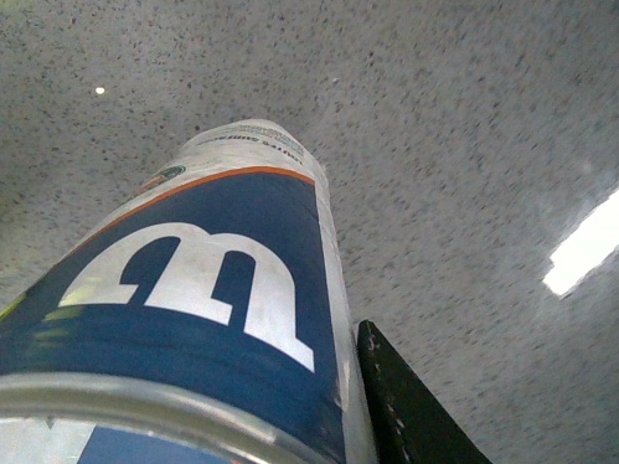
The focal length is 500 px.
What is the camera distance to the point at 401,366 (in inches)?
3.15

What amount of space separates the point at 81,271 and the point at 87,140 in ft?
0.853

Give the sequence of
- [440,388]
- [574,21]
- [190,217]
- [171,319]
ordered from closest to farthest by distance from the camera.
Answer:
[171,319]
[190,217]
[574,21]
[440,388]

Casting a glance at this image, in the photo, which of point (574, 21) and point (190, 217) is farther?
point (574, 21)

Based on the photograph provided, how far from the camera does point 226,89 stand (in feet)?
0.974

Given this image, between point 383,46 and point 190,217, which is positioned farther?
point 383,46

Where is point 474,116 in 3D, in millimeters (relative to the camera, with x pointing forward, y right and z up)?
(297, 98, 69)

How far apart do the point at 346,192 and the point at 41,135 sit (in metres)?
0.193

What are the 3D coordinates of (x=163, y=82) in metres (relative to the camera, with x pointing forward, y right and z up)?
(0.297, -0.088, 0.090)

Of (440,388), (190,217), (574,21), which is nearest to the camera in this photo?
(190,217)

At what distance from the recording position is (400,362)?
0.264ft

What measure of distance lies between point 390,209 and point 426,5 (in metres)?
0.119

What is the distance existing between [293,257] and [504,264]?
10.22 inches

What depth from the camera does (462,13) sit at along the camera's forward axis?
286 mm

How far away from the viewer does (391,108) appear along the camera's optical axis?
29.6 centimetres

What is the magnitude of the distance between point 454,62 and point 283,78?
10.1 centimetres

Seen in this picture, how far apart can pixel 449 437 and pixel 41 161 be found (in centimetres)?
31.3

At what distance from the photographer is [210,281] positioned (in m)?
0.071

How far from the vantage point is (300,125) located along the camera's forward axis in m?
0.299

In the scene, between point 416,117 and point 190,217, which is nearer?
point 190,217

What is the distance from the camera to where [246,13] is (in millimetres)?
289

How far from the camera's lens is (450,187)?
305 millimetres

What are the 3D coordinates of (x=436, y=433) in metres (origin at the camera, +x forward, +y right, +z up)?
(0.067, 0.017, -0.028)
